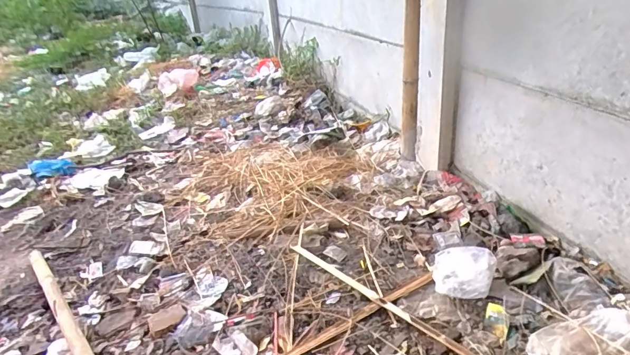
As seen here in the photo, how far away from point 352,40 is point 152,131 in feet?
3.736

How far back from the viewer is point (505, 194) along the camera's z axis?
1401 millimetres

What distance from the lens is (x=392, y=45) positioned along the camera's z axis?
1.909 metres

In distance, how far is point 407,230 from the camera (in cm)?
138.0

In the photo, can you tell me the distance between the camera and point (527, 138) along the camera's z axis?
48.87 inches

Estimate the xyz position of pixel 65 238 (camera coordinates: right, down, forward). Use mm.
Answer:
(-866, 211, 1448)

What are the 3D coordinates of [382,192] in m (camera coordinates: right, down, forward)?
(0.255, 0.057, 1.586)

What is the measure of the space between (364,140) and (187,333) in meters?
1.283

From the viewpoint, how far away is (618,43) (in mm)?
918

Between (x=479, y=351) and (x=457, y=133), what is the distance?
830 mm

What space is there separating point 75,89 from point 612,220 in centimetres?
275.6

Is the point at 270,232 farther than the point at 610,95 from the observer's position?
Yes

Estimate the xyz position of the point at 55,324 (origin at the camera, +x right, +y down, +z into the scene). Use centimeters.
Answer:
(-71.2, 40.3, 114.7)

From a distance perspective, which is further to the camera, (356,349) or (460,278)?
(460,278)

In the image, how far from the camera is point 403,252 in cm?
128.0

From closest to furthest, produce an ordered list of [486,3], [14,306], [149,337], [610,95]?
[610,95] < [149,337] < [14,306] < [486,3]

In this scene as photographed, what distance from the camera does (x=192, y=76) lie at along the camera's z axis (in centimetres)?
267.4

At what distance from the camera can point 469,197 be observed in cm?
146.9

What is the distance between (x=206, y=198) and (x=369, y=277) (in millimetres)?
741

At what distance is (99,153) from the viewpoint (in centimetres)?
198.0

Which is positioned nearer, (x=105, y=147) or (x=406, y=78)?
(x=406, y=78)

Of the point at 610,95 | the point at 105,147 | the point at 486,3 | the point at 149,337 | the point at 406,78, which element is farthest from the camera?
the point at 105,147

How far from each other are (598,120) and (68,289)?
153.2 cm
